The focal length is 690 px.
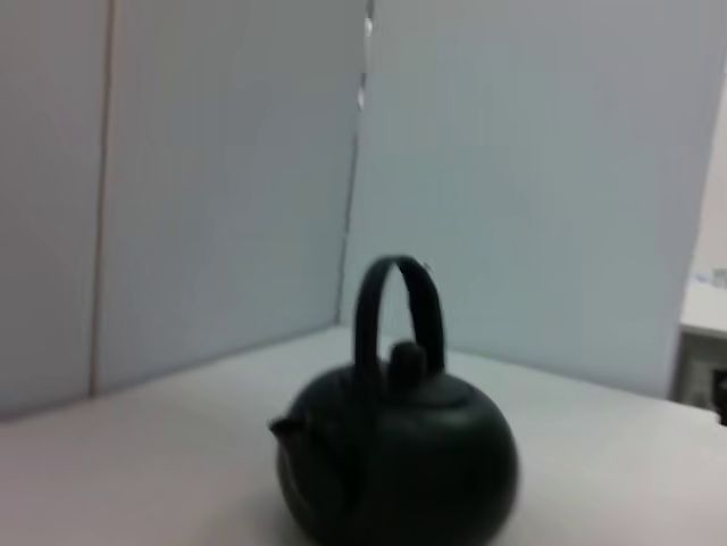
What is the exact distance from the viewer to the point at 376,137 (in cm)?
86.8

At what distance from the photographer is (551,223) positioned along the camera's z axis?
78.6 centimetres

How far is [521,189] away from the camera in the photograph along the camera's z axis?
79.6 centimetres

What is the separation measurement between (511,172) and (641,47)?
18.2 cm

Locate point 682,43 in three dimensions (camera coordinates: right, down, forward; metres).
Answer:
(0.332, -0.236, 0.712)

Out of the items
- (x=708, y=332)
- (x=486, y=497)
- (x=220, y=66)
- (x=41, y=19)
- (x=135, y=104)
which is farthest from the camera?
(x=708, y=332)

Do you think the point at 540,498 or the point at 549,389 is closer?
the point at 540,498

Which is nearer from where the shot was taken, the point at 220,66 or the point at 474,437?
the point at 474,437

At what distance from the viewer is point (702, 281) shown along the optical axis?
2.569 m

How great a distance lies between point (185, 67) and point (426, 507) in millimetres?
423

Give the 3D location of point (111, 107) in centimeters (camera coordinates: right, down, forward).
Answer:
(-18.4, -12.7, 52.6)

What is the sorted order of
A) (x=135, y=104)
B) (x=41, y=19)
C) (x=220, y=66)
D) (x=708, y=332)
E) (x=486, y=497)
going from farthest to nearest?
1. (x=708, y=332)
2. (x=220, y=66)
3. (x=135, y=104)
4. (x=41, y=19)
5. (x=486, y=497)

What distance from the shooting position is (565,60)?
76.2 centimetres

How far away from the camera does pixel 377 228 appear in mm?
880

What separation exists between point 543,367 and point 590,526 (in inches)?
14.97

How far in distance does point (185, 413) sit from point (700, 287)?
228.2 cm

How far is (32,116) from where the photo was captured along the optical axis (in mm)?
470

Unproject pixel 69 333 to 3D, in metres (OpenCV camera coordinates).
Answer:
(-0.217, 0.044, 0.528)

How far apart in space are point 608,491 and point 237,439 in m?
0.265

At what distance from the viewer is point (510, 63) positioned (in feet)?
2.585

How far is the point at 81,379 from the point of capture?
54.4cm

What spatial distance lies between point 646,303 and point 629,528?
0.368 meters

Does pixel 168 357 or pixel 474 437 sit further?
pixel 168 357
